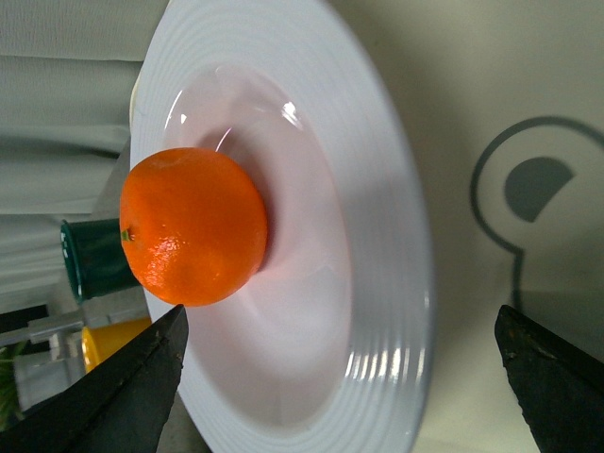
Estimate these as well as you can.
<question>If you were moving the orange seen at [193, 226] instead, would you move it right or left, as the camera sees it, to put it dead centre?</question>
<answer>Right.</answer>
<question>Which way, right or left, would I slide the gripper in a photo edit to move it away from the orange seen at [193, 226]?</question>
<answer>Right.</answer>
